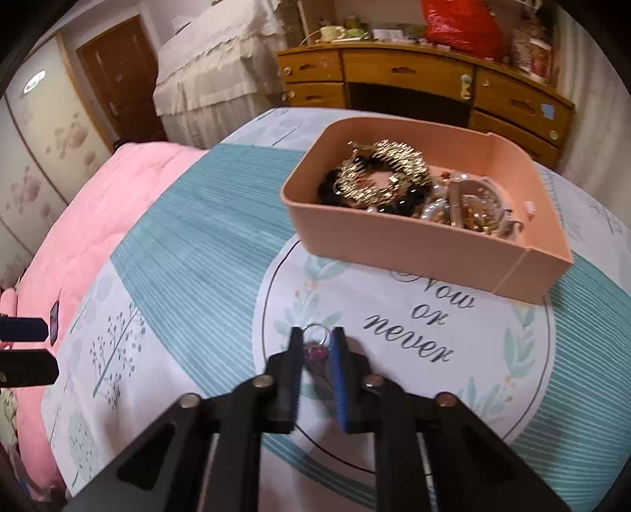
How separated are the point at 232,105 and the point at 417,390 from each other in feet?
4.686

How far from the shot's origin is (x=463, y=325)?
0.118 m

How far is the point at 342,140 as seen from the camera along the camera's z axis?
0.616 feet

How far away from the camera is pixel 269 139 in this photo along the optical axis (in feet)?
0.919

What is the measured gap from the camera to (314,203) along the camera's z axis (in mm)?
170

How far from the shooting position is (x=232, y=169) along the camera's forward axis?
254 mm

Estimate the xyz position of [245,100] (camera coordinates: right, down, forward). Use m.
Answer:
(-0.357, -0.861, 0.953)

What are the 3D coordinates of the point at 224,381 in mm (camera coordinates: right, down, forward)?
(-55, 66, 127)

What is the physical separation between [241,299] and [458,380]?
14.2cm

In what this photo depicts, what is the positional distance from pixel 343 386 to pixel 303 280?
8.5 cm

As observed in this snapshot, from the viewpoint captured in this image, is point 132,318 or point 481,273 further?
point 132,318

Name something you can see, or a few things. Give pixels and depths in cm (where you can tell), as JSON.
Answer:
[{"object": "wooden dresser", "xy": [414, 79], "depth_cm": 57.0}, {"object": "brown door", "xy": [118, 75]}]

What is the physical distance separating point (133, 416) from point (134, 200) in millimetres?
691

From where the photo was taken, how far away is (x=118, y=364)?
14.3cm

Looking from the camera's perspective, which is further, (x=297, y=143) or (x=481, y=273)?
(x=297, y=143)

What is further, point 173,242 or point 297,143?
point 297,143

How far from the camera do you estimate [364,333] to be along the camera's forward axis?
0.424 ft

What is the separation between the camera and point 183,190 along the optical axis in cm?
25.5
